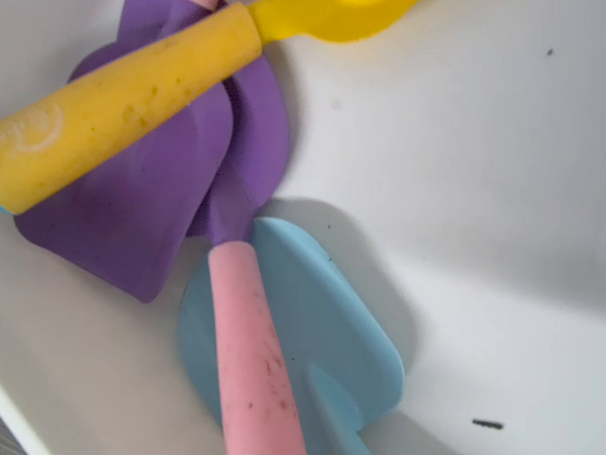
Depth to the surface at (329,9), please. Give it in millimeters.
159 millimeters

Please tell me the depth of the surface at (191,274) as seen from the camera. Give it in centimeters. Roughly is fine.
18 centimeters

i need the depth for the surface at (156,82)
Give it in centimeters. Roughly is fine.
16 centimeters

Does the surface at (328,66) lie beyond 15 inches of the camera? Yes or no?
no

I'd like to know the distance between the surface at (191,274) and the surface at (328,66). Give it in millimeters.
90 millimeters

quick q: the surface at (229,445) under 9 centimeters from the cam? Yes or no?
no

